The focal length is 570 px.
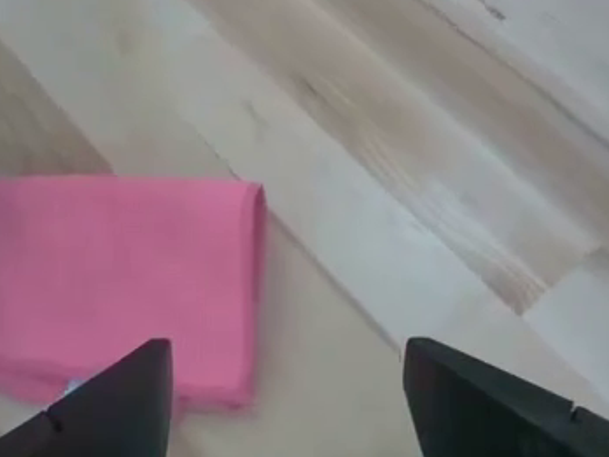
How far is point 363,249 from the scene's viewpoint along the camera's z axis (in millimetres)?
256

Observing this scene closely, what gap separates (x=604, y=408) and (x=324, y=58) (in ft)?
0.631

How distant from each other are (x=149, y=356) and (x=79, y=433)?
2.7 cm

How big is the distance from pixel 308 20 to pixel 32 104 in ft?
0.502

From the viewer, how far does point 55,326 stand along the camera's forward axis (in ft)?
0.773

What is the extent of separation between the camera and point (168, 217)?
0.241 meters

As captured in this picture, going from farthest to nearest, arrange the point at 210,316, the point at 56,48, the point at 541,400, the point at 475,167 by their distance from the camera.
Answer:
1. the point at 56,48
2. the point at 475,167
3. the point at 210,316
4. the point at 541,400

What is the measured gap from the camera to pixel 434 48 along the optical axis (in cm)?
27.7

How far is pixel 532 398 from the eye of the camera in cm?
8.2

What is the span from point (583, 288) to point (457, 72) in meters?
0.108

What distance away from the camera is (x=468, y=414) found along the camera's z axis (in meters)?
0.085

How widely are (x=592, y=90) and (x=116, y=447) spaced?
0.849 feet

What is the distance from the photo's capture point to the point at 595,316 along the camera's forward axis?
23.8 cm

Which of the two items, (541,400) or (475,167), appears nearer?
(541,400)

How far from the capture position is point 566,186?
25.3 centimetres

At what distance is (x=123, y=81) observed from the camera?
11.53 inches

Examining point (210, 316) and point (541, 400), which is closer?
point (541, 400)

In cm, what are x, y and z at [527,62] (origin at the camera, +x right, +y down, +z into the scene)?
(9.8, -7.3, 27.0)

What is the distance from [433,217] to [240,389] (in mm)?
111

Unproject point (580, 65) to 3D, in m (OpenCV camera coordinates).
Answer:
(0.119, -0.070, 0.267)

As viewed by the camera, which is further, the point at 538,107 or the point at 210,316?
the point at 538,107

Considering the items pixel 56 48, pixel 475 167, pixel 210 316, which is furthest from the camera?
pixel 56 48

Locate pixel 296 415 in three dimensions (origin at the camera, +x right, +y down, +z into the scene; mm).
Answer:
(-4, 80, 240)
